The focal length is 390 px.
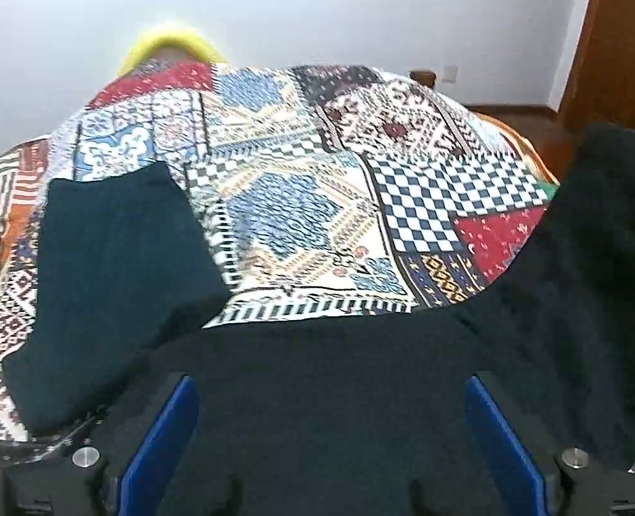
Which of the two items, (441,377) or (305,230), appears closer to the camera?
(441,377)

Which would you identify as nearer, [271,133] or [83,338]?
[83,338]

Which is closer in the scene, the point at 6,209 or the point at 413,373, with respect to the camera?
the point at 413,373

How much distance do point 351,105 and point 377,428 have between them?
0.522 metres

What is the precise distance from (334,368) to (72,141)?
580mm

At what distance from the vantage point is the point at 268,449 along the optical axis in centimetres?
19.9

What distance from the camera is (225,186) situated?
1.493ft

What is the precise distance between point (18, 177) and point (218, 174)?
544 mm

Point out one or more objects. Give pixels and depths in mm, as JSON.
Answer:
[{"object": "dark pants", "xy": [329, 411], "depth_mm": 217}, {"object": "patchwork bed cover", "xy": [303, 195], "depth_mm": 401}]

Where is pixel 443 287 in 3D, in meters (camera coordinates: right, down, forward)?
(0.119, 0.027, 0.359)

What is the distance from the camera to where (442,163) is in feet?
1.604

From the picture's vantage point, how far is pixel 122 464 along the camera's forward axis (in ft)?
0.222

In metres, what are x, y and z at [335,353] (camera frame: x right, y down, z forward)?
(0.012, 0.061, 0.247)

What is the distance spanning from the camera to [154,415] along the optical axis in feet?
0.285

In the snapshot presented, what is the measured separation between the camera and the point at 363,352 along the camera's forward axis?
24.9 centimetres

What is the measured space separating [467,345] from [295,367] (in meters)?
0.122

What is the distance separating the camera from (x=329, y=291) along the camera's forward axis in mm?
314

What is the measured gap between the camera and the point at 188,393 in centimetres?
10.3
